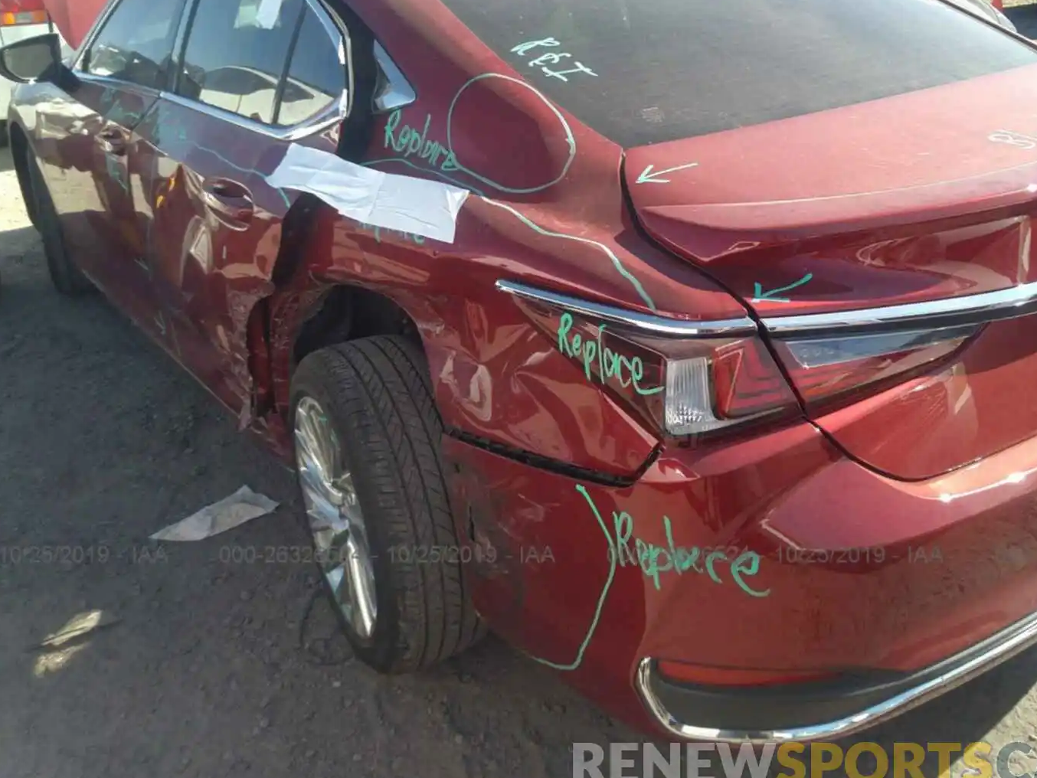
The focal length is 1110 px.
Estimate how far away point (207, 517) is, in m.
3.34
